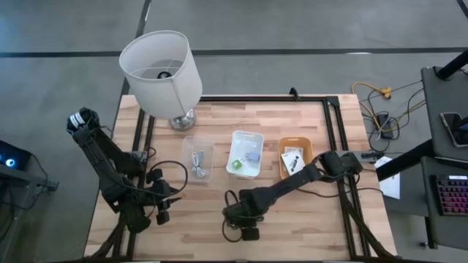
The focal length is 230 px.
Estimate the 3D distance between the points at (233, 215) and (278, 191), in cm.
16.2
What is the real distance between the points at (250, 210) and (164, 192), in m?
0.27
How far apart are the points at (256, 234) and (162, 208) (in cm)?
33.5
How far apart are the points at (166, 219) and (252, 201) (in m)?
0.28
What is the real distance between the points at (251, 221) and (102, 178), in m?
0.51
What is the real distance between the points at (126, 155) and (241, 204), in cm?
48.7
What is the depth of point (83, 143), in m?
0.66
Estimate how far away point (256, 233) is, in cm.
81.9
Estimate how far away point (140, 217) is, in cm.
65.4
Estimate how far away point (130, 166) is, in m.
0.90
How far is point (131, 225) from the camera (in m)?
0.64
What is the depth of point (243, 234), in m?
0.82
